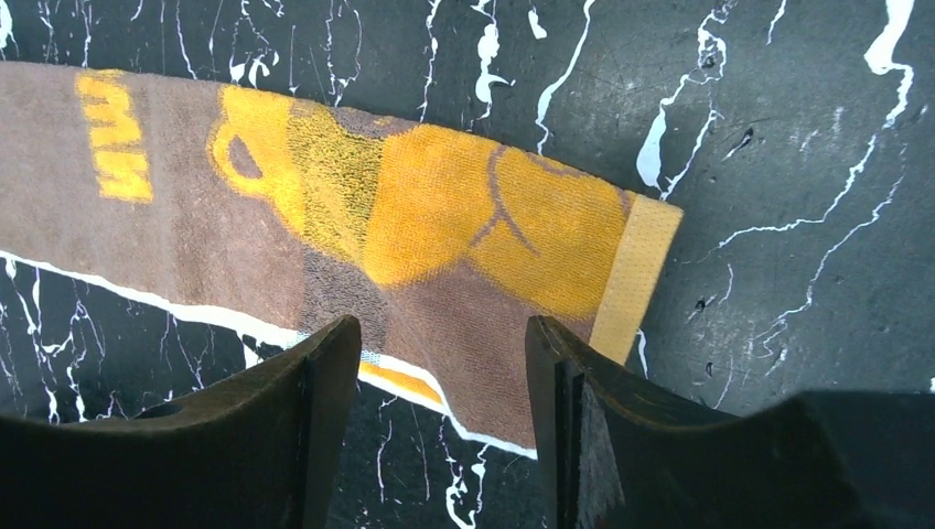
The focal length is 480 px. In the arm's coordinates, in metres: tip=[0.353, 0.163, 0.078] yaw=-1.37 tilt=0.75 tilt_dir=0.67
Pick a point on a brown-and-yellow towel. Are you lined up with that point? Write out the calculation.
Brown-and-yellow towel: at (293, 212)
Spot straight below the gripper: (499, 282)
Error right in the picture ≈ -0.105 m
Error up in the picture ≈ 0.026 m
Picture right, in the arm's axes = (cos(yaw), sin(yaw)) = (cos(-1.37), sin(-1.37)) = (0.199, -0.980)
Picture up, in the arm's axes = (-sin(yaw), cos(yaw)) = (0.980, 0.199)
Move = error right × picture right + error up × picture up = -0.105 × (0.199, -0.980) + 0.026 × (0.980, 0.199) = (0.005, 0.108) m
New position = tip + move = (0.353, 0.163) + (0.005, 0.108) = (0.358, 0.271) m
Distance to move = √(0.005² + 0.108²) = 0.108 m
Lined up (within 0.02 m)? 0.108 ≥ 0.02, so no
